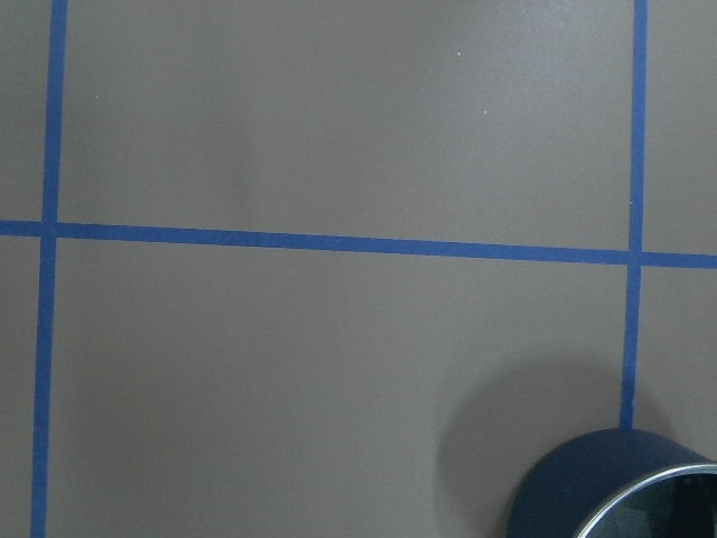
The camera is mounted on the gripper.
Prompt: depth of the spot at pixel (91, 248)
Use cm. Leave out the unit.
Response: 34

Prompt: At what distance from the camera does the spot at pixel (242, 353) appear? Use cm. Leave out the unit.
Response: 35

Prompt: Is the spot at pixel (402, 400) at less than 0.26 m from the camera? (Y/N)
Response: N

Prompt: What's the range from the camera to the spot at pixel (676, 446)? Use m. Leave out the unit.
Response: 0.33

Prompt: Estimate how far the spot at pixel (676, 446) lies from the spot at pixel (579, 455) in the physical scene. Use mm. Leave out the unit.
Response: 58

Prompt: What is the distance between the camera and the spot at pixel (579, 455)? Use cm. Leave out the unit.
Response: 34

